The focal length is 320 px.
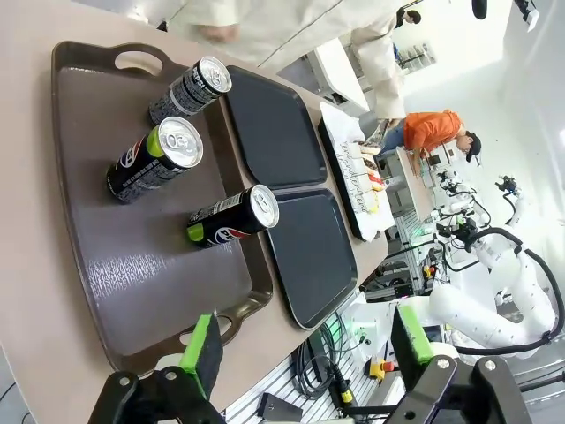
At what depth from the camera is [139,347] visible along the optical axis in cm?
30.4

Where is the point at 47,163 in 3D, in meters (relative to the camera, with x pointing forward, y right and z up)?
(0.269, -0.247, 0.055)

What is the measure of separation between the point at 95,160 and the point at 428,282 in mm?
2812

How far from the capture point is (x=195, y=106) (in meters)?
0.37

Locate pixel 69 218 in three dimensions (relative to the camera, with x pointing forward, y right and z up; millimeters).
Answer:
(278, -219, -2)

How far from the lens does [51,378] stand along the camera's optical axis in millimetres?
215

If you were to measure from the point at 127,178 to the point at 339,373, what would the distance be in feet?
2.76

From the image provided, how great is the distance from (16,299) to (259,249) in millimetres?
347

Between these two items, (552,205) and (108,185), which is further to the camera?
(552,205)

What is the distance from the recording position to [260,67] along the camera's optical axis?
716mm

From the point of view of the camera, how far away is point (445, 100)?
3.03 meters

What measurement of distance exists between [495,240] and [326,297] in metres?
0.73

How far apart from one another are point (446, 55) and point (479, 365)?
3.64 metres

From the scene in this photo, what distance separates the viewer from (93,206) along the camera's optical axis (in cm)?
30.6

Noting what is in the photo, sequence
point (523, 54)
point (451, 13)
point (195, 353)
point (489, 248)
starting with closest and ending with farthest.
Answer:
1. point (195, 353)
2. point (489, 248)
3. point (523, 54)
4. point (451, 13)

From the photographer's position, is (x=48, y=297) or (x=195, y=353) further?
(x=48, y=297)

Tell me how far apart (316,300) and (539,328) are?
73.8cm

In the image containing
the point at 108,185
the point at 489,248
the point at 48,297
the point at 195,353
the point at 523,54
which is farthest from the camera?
the point at 523,54

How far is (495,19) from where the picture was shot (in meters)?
2.17

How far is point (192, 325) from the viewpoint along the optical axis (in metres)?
0.37

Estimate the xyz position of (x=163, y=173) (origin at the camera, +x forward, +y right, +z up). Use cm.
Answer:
(28.8, -11.2, 4.1)

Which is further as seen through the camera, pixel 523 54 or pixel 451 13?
pixel 451 13

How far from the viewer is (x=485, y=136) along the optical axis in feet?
9.44
